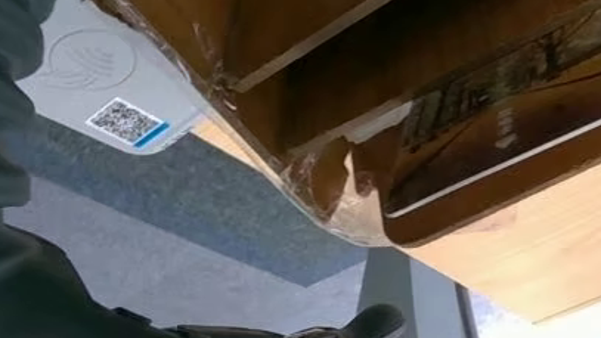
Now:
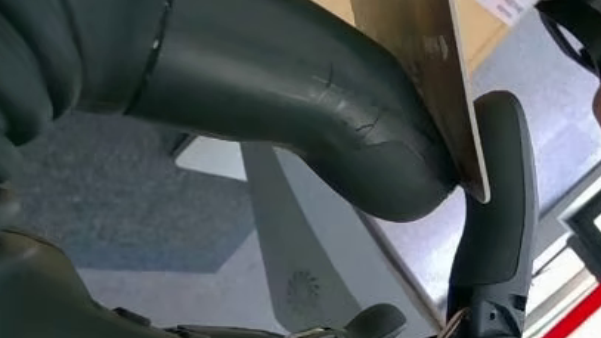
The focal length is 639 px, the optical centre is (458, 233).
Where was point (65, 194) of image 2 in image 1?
[213, 180]
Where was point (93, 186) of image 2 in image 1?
[239, 182]
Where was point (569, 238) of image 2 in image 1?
out of view
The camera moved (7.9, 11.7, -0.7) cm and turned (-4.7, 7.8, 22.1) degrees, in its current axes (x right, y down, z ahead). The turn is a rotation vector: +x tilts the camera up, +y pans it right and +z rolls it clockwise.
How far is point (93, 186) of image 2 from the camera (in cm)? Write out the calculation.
Same point in image 1: (239, 182)
Lens distortion: small
Without the rotation = (239, 182) rotated by (4.7, -7.8, -22.1) degrees = (123, 235)
Parallax in y = 235 − 186 = 49 px
Pixels from centre = 235 − 233 = 2 px
Depth = (focal length × move down − pixels from centre × move ahead) / parallax = (639 × 11.7 − 2 × (-0.7)) / 49 = (7476.3 − (-1.4)) / 49 = 7477.7 / 49 = 152.6 cm
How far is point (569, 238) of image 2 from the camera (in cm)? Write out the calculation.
Same point in image 1: out of view, so can't triangulate
Estimated depth ≈ 378.9 cm
